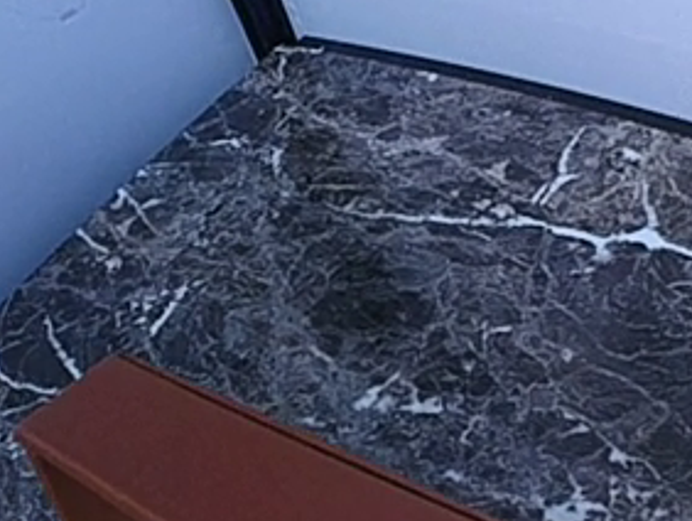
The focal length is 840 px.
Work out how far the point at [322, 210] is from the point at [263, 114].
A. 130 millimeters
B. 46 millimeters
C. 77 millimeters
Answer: A
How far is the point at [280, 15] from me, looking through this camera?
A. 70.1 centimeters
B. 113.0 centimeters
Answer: A
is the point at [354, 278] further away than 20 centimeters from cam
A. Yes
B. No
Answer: A
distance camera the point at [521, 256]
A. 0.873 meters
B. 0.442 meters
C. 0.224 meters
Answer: B
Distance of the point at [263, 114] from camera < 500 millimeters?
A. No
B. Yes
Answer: A
